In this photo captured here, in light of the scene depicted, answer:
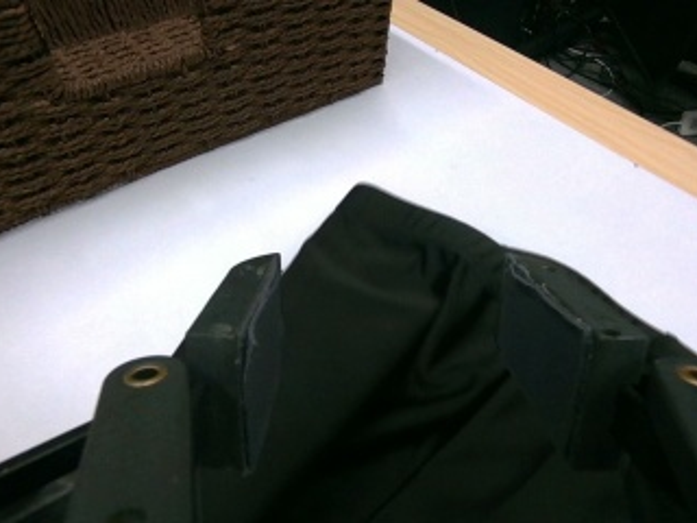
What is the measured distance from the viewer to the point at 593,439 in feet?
0.24

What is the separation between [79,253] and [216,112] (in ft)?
0.40

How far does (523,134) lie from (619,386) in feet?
1.06

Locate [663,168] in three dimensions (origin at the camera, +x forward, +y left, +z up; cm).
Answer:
(37.1, -24.9, 7.3)

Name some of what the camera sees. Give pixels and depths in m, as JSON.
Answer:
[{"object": "basket", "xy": [107, 99], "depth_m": 0.262}]

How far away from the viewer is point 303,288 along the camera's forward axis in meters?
0.26

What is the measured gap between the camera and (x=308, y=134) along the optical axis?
344 millimetres

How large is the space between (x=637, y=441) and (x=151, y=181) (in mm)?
302

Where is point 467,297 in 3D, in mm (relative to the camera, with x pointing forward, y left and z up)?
(256, -64, -19)

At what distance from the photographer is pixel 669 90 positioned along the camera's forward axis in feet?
5.12

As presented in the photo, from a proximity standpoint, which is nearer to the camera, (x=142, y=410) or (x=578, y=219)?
(x=142, y=410)

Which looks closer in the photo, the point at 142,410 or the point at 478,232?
the point at 142,410

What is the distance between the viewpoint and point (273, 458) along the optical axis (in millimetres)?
202

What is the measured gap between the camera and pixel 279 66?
1.029 feet

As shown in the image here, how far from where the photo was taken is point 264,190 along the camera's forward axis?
30.6cm

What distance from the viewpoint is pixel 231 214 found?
0.29 m

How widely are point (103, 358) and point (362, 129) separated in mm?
228
